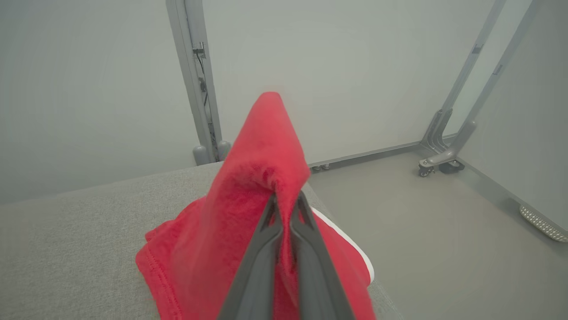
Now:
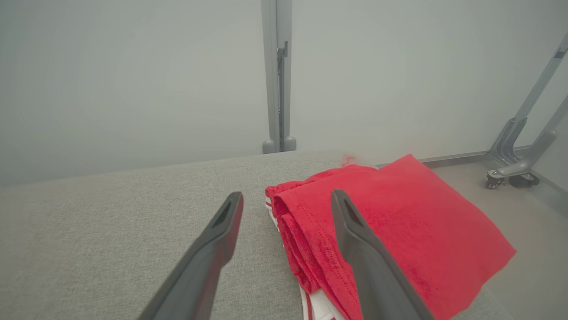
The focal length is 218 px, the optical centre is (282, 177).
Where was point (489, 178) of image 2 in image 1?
[420, 167]
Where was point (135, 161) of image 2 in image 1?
[43, 181]
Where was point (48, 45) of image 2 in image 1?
out of view
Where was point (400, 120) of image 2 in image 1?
[335, 118]
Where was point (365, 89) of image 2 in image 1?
[297, 90]
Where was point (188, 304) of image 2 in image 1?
on the gripper
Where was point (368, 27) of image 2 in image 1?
[292, 26]
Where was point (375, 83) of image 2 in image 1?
[306, 84]
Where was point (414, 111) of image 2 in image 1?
[347, 109]
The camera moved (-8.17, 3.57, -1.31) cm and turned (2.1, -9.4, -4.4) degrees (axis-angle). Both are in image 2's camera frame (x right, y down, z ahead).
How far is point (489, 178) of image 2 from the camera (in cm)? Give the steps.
Match in image 1: (420, 167)
Lens distortion: too large to triangulate
Estimated depth ~ 88.8 cm
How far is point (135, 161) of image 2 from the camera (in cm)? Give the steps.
Match in image 1: (43, 181)
Lens distortion: too large to triangulate
Estimated depth ~ 64.6 cm
